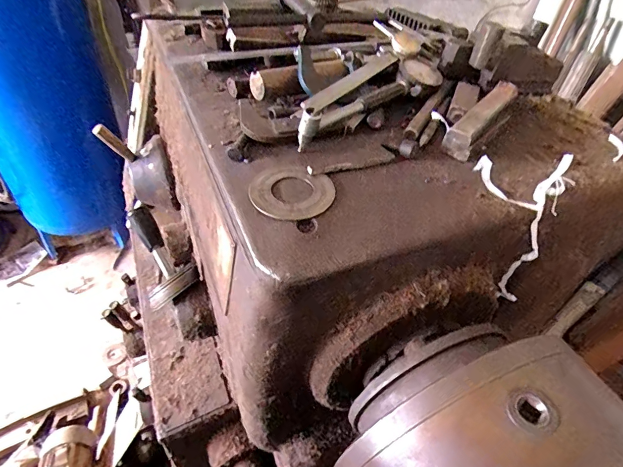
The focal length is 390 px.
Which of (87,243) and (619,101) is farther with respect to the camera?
(87,243)

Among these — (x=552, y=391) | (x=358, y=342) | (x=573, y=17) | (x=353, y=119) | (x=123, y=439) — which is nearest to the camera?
(x=552, y=391)

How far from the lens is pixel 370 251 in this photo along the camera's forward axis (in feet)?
1.02

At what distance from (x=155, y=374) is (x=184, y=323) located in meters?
0.20

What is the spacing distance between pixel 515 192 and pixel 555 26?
6.076ft

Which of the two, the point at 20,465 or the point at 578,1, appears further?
the point at 578,1

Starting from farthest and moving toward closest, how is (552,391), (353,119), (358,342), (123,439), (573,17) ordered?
1. (573,17)
2. (123,439)
3. (353,119)
4. (358,342)
5. (552,391)

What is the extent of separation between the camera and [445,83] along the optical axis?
48.9cm

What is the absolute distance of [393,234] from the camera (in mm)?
319

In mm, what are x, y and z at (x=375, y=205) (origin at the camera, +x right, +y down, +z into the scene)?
(57, -25, 343)

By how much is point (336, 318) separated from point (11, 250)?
1.98 m

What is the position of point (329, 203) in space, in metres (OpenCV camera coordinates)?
(0.016, -0.026, 0.336)

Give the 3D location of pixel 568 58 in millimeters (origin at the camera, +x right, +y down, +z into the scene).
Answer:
(1154, -785, 1751)

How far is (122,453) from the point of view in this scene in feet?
3.52

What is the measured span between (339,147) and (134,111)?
25.57 inches

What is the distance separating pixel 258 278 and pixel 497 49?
41.0 cm

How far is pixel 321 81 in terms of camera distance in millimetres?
453

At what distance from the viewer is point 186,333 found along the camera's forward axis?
49.4cm

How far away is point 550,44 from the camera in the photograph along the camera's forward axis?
1.75m

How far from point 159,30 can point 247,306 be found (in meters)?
0.52

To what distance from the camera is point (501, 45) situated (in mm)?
474

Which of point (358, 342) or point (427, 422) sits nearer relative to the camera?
point (427, 422)

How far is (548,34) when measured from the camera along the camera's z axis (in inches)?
68.79
